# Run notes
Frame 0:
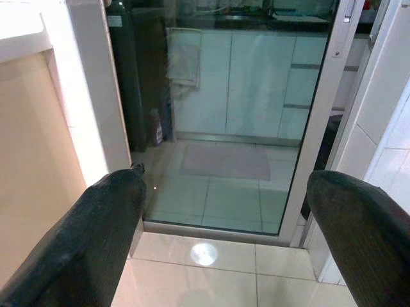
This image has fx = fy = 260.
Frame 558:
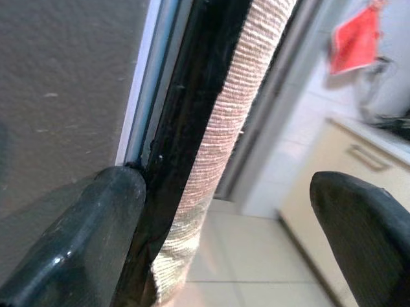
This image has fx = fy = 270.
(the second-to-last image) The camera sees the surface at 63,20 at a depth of five hundred nine millimetres.
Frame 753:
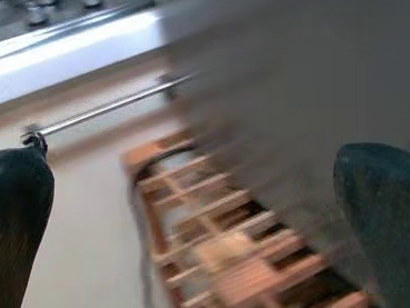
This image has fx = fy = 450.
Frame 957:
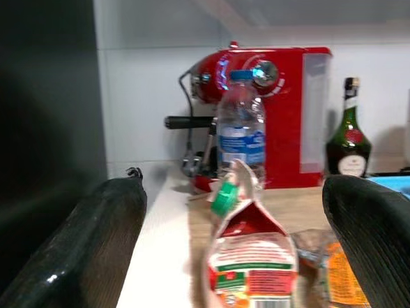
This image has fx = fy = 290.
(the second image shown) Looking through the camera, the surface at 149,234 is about one hundred three millimetres away.
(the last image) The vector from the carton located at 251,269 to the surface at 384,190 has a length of one hundred sixty-two millimetres.
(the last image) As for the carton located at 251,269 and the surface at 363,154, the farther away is the surface at 363,154.
